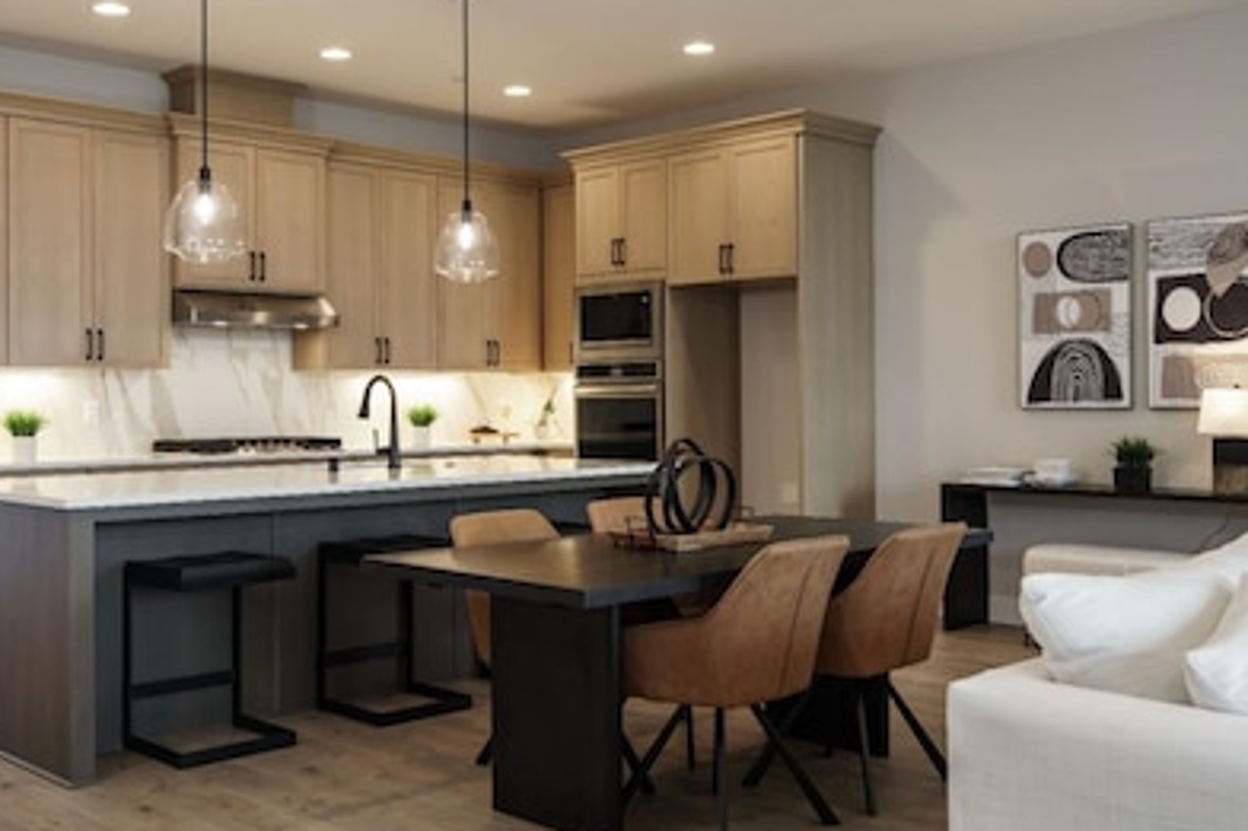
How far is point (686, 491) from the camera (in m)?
4.227
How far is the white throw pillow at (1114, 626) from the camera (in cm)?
243.6
